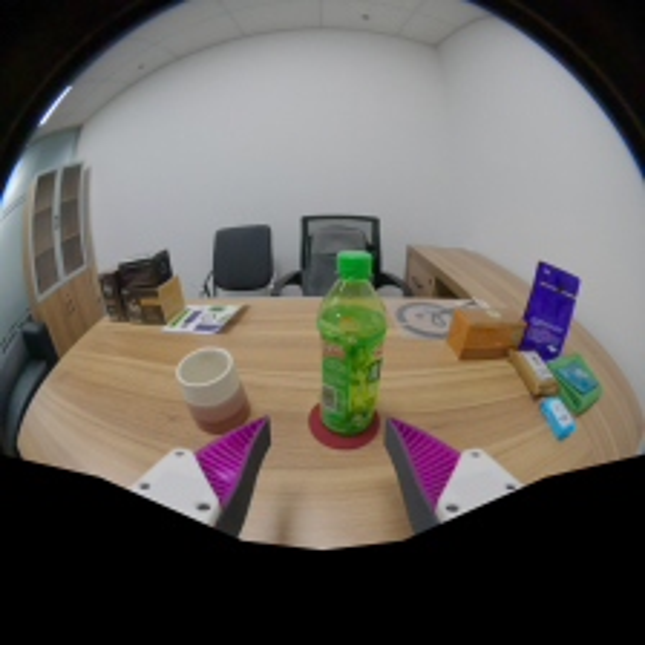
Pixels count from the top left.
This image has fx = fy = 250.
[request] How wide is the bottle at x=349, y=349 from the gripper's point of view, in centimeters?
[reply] roughly 5.3 cm
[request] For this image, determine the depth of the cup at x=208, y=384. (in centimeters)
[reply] roughly 24.1 cm
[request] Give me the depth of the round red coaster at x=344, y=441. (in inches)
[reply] roughly 10.5 in
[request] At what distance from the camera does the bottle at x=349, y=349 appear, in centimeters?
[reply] roughly 21.3 cm
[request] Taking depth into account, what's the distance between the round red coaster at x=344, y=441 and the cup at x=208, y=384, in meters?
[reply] roughly 0.164 m
